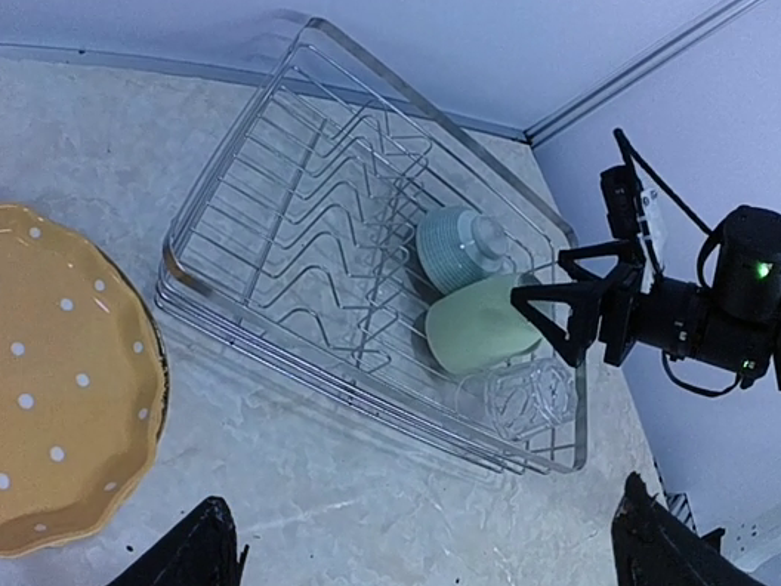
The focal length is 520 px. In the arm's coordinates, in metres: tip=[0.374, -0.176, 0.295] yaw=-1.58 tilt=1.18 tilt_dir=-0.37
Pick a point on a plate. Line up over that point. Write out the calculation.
Plate: at (55, 375)
Going straight down, the gripper lands at: (133, 533)
Offset right in the picture ≈ -0.072 m
Offset up in the picture ≈ 0.073 m
Picture right, in the arm's axes = (cos(yaw), sin(yaw)) = (cos(-1.58), sin(-1.58)) = (-0.009, -1.000)
Picture up, in the arm's axes = (-sin(yaw), cos(yaw)) = (1.000, -0.009)
Move = offset right × picture right + offset up × picture up = -0.072 × (-0.009, -1.000) + 0.073 × (1.000, -0.009) = (0.074, 0.071) m
Goal = tip + move = (0.374, -0.176) + (0.074, 0.071) = (0.448, -0.105) m
Length of the move = √(0.074² + 0.071²) = 0.103 m
Lined up already (within 0.02 m)? 0.103 ≥ 0.02, so no
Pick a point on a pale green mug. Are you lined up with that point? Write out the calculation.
Pale green mug: at (477, 330)
Going straight down, the gripper lands at: (133, 533)
Offset right in the picture ≈ 0.246 m
Offset up in the picture ≈ 0.200 m
Picture right, in the arm's axes = (cos(yaw), sin(yaw)) = (cos(-1.58), sin(-1.58)) = (-0.009, -1.000)
Picture up, in the arm's axes = (-sin(yaw), cos(yaw)) = (1.000, -0.009)
Move = offset right × picture right + offset up × picture up = 0.246 × (-0.009, -1.000) + 0.200 × (1.000, -0.009) = (0.198, -0.248) m
Goal = tip + move = (0.374, -0.176) + (0.198, -0.248) = (0.572, -0.424) m
Length of the move = √(0.198² + (-0.248)²) = 0.317 m
Lined up (within 0.02 m)? 0.317 ≥ 0.02, so no
